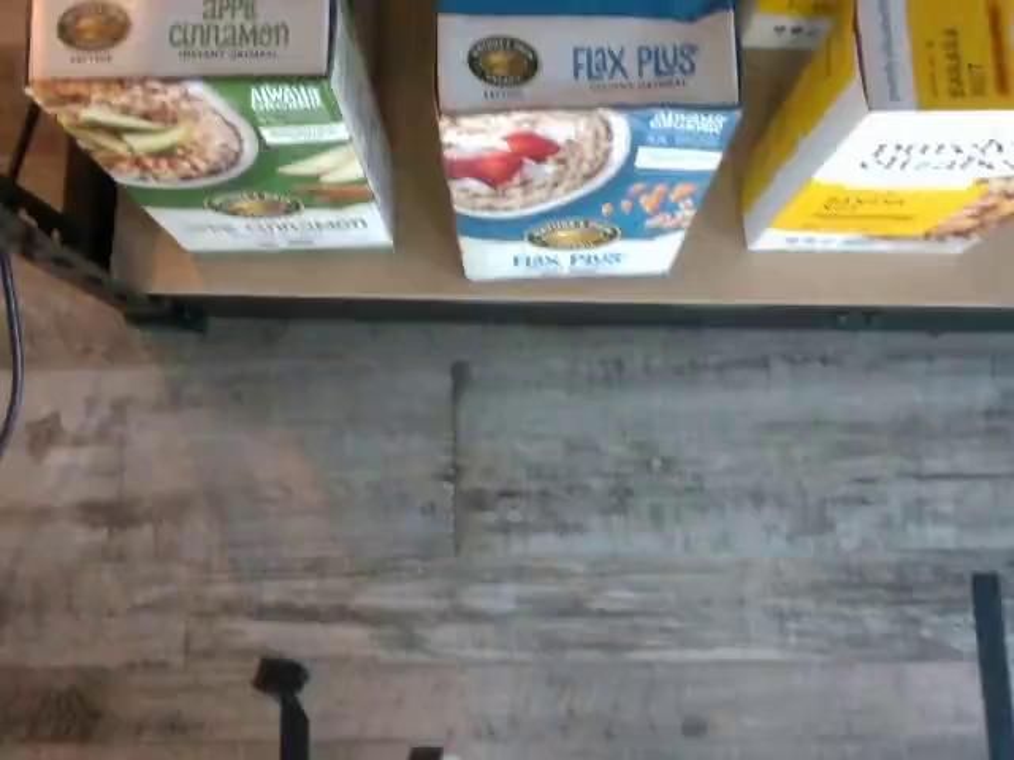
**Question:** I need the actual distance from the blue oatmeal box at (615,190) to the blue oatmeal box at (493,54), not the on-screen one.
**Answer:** 9.3 cm

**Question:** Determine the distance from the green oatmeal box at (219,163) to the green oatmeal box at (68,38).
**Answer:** 8.3 cm

